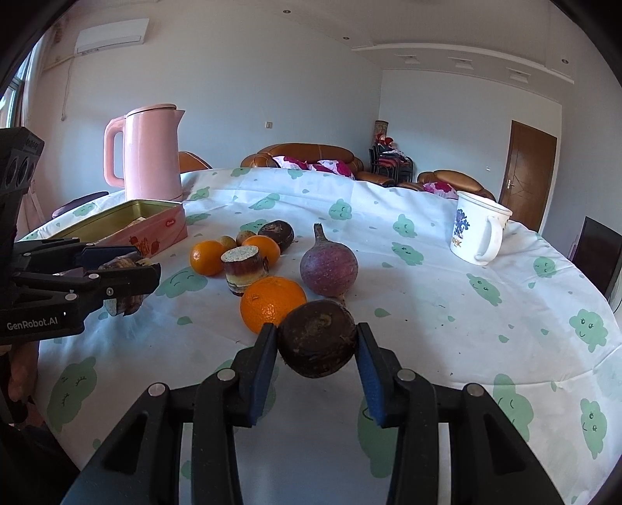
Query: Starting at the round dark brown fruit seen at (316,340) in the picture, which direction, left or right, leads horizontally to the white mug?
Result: right
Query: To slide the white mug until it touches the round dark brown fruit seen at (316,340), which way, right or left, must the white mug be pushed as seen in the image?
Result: left
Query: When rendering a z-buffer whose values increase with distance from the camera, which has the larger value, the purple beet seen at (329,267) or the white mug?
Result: the white mug
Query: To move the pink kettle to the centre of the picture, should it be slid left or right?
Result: right
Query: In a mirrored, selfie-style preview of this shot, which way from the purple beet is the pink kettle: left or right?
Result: right
